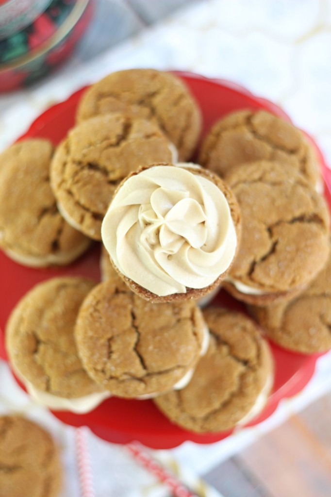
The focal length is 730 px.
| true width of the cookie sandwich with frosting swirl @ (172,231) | 2.4 inches. |
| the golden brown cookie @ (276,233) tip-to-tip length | 2.8 inches. |
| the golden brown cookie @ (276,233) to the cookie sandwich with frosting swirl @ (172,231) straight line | 3.5 inches. |
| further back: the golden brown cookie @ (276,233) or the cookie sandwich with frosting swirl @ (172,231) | The golden brown cookie. |
